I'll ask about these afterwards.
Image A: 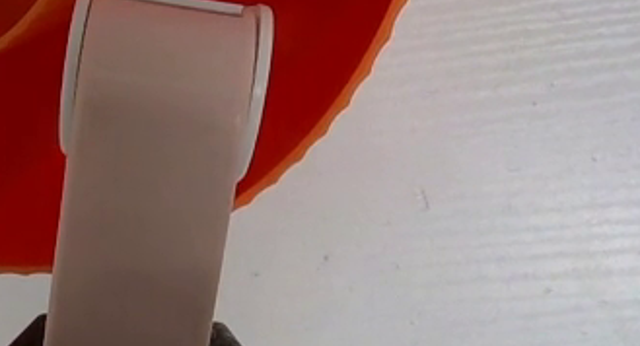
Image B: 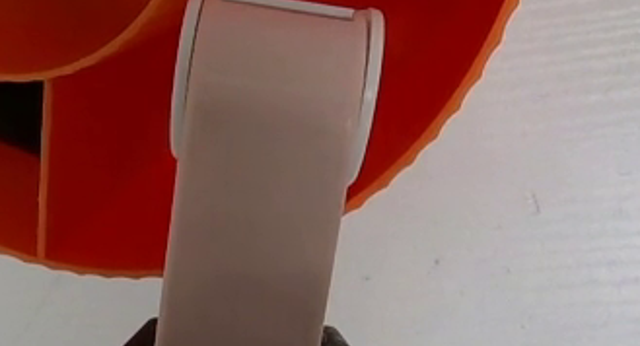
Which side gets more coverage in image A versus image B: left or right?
right
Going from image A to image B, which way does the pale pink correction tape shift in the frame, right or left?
right
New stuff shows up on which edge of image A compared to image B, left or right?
right
